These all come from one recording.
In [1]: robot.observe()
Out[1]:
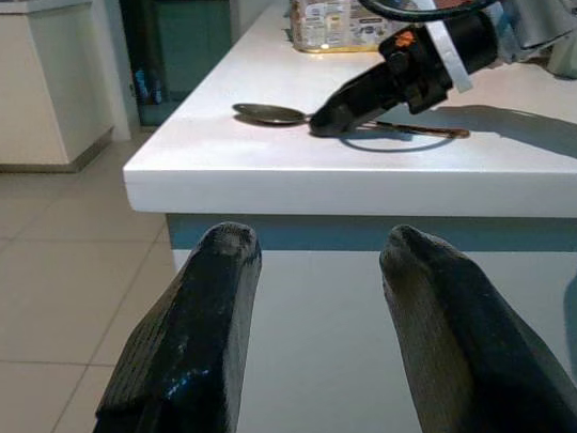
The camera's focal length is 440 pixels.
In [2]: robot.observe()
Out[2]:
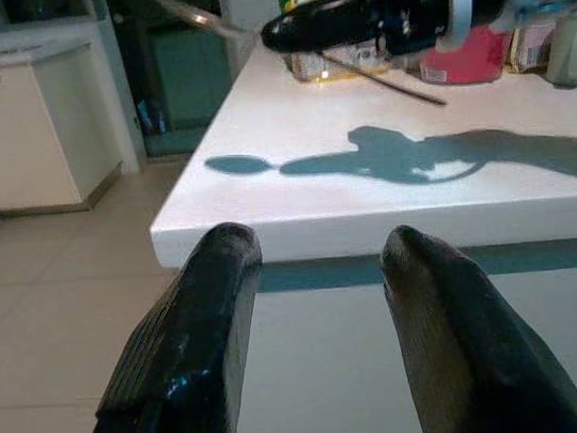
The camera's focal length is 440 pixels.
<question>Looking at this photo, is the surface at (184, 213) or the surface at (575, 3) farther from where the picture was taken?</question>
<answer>the surface at (184, 213)</answer>
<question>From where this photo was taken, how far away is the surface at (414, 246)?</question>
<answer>~0.087 m</answer>
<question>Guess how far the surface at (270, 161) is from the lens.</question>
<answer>~0.397 m</answer>
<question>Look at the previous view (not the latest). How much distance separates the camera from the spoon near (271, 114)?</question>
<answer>~0.373 m</answer>
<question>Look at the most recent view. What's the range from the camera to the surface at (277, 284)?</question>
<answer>~0.353 m</answer>
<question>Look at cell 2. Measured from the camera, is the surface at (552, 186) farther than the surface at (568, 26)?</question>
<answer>no</answer>
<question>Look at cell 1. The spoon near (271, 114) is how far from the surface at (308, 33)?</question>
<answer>~0.331 m</answer>
